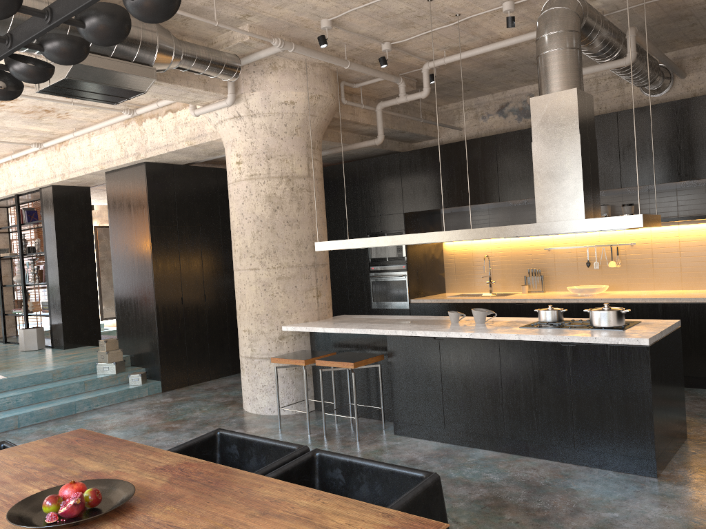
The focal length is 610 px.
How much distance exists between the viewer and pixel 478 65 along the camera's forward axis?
7.32 meters

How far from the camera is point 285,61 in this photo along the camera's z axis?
619 centimetres

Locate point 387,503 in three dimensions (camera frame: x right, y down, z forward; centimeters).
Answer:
(15, 102, 260)

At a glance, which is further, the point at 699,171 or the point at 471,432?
the point at 699,171

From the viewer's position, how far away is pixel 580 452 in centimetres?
444

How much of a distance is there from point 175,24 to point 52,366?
484cm

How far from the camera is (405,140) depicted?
9.36 metres

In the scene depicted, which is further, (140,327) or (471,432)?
(140,327)

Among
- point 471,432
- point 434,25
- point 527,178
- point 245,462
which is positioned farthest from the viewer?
point 527,178

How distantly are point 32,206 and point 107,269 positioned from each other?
5.41 m

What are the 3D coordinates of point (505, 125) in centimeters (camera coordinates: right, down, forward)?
(216, -196, 864)

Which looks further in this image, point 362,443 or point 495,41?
point 495,41

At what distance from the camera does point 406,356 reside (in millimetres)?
5342

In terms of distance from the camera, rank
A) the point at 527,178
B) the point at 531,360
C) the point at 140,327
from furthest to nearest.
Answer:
the point at 140,327 > the point at 527,178 > the point at 531,360

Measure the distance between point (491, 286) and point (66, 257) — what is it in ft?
21.5

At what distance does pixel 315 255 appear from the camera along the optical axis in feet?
21.7

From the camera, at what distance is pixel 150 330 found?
8057 millimetres

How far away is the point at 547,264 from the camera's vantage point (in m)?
8.36

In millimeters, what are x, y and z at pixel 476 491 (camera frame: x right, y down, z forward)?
(826, 1525, 4105)

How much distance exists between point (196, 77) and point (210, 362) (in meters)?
4.23

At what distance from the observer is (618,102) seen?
7.68 metres

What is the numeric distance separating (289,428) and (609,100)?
563cm

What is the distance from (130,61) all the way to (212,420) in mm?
3643
